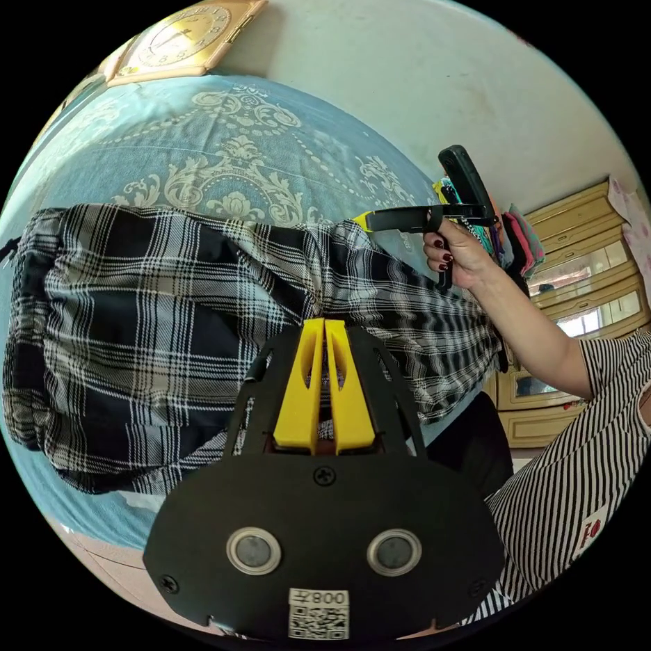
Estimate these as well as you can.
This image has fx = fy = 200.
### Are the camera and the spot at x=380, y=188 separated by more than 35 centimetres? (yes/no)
Yes

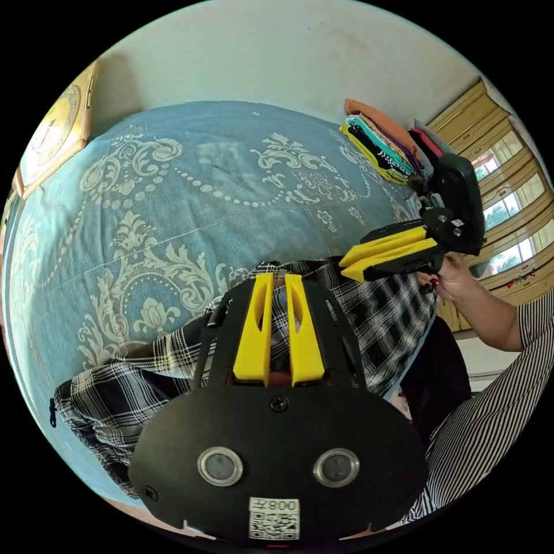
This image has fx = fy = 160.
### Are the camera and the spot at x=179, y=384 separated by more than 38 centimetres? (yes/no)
No

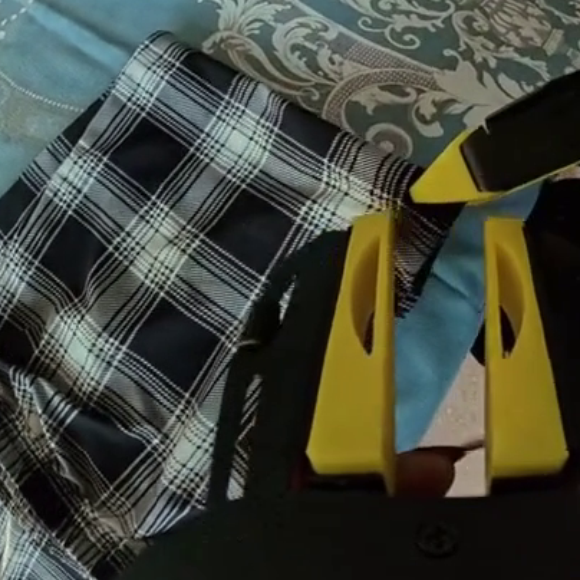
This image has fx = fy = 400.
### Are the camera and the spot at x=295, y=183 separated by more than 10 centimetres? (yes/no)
Yes

